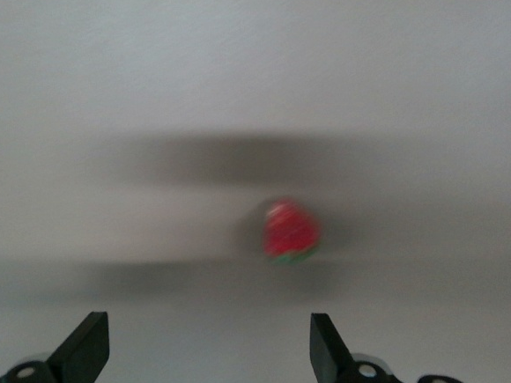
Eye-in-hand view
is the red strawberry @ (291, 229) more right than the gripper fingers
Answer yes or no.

yes

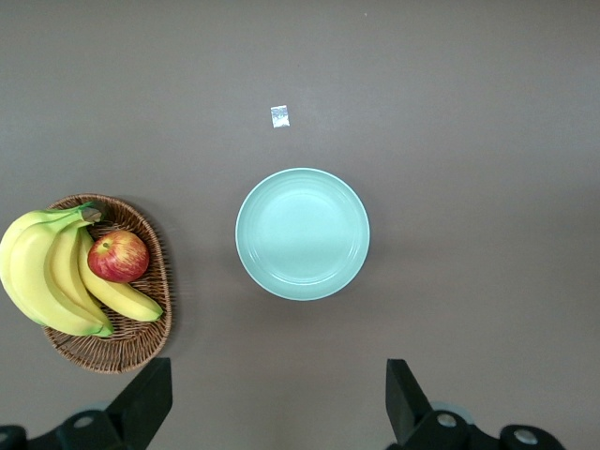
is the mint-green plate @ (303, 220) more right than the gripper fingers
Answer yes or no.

yes

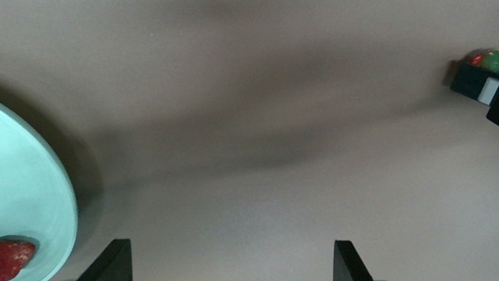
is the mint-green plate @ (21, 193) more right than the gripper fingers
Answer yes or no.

no

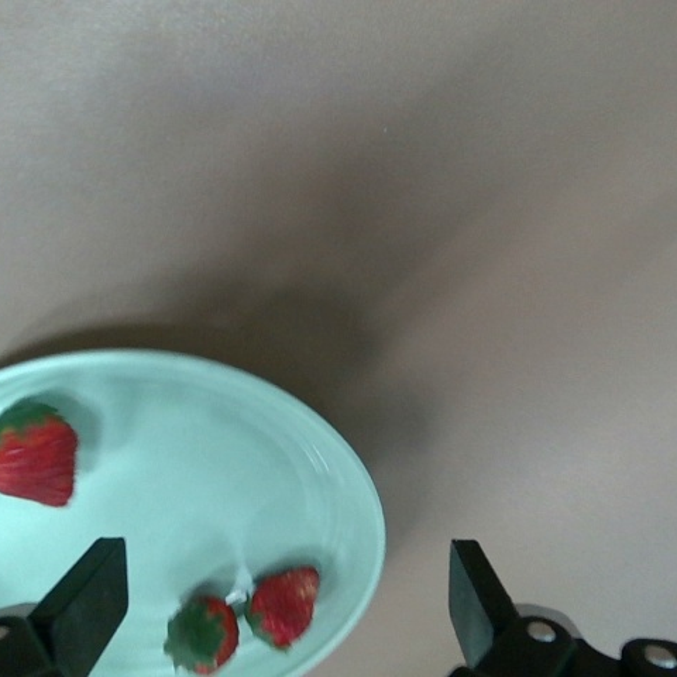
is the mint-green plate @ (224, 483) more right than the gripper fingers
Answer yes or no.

no

